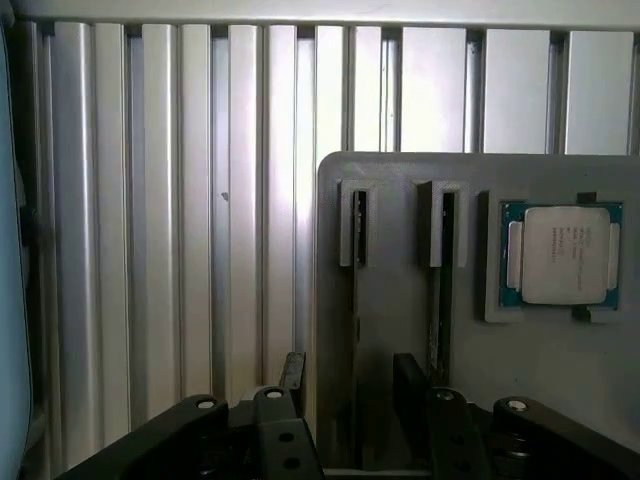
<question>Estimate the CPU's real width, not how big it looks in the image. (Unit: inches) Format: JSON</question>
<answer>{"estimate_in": 1.9}</answer>
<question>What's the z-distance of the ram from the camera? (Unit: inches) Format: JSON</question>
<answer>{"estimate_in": 7.1}</answer>
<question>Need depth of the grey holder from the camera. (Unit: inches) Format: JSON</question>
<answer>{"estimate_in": 7.0}</answer>
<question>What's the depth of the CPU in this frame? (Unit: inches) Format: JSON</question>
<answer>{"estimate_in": 6.6}</answer>
